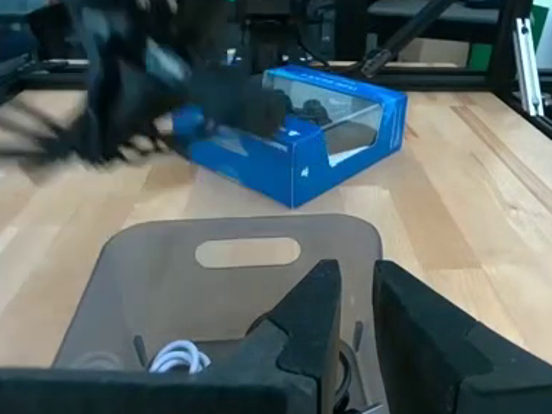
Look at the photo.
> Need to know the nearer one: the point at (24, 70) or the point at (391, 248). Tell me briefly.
The point at (391, 248), by the look of it.
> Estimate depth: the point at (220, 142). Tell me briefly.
Close to 18.0 inches.
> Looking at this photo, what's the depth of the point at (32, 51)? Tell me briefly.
104.6 inches from the camera.
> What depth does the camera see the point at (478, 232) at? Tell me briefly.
Somewhere near 15.3 inches.
